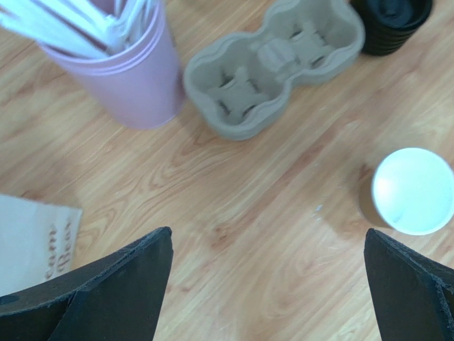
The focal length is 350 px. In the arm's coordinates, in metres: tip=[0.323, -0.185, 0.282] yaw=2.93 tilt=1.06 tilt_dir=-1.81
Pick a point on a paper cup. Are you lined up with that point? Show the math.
Paper cup: at (410, 191)
Going straight down, the gripper lands at: (258, 254)
Gap right in the image ≈ 0.183 m
Gap up in the image ≈ 0.076 m
Image right, in the arm's axes = (cos(yaw), sin(yaw)) = (cos(2.93), sin(2.93)) = (-0.978, 0.210)
Image up, in the arm's axes = (-sin(yaw), cos(yaw)) = (-0.210, -0.978)
Move = gap right × image right + gap up × image up = 0.183 × (-0.978, 0.210) + 0.076 × (-0.210, -0.978) = (-0.195, -0.036) m
Goal = tip + move = (0.323, -0.185) + (-0.195, -0.036) = (0.128, -0.221) m
Distance to move = √((-0.195)² + (-0.036)²) = 0.198 m
Lined up (within 0.02 m)? 0.198 ≥ 0.02, so no
